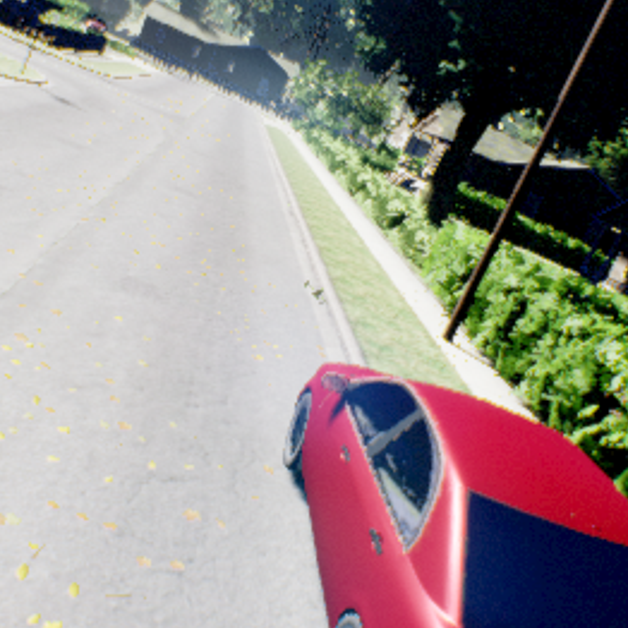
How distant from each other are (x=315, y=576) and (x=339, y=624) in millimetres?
1243

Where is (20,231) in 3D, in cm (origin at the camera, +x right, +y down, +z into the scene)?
(-388, -113, 994)

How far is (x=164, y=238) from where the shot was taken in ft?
42.1

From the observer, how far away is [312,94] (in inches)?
2759

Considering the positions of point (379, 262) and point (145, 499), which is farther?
point (379, 262)

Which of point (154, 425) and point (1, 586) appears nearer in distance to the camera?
point (1, 586)

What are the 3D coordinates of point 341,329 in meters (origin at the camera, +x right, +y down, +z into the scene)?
(0.42, 0.17, 12.21)

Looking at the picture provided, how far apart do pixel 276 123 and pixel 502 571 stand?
6475 cm

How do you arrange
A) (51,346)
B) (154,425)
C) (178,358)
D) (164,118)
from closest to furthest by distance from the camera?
(154,425) < (51,346) < (178,358) < (164,118)

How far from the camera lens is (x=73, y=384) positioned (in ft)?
22.4

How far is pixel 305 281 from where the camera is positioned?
47.8 feet

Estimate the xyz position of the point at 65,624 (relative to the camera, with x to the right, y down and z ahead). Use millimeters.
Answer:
(-1359, 1656, 4369)

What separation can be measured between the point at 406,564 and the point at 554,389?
30.8 ft

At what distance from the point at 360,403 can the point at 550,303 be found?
317 inches

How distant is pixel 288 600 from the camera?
216 inches

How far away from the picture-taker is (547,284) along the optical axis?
596 inches

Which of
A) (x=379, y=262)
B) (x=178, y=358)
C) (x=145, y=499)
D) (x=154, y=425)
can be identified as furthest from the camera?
(x=379, y=262)

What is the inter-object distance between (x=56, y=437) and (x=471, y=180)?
56614 mm

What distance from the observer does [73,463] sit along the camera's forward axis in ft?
18.9

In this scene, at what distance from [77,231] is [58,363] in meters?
4.44

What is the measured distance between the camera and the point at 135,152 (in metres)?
19.7

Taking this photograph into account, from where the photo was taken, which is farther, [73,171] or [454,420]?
[73,171]

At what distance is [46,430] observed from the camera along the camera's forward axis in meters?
6.00
